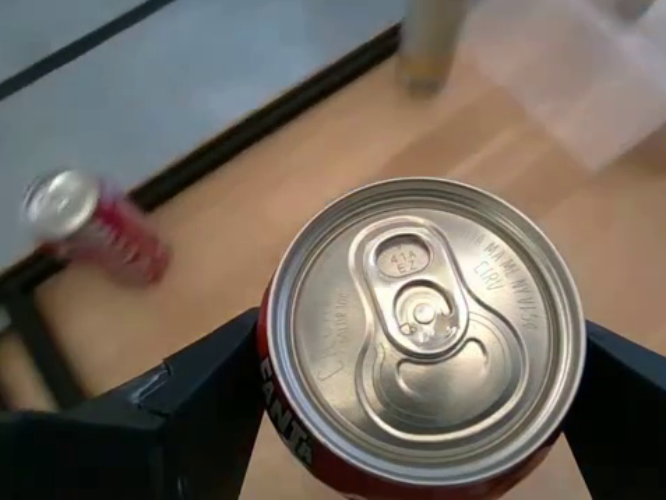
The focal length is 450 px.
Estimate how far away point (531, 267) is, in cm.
8.7
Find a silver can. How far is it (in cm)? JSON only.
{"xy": [432, 23], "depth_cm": 39.5}
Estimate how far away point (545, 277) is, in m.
0.085
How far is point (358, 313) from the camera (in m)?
0.083
